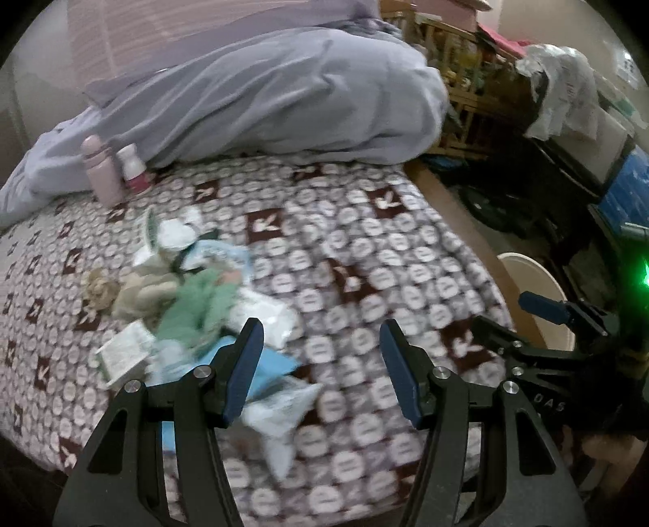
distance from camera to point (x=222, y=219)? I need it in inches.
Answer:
It's about 13.8 in away.
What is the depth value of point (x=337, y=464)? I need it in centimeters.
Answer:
Roughly 15.2 cm from the viewpoint.
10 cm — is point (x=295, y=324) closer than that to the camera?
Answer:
no
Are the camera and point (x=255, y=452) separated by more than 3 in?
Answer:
yes
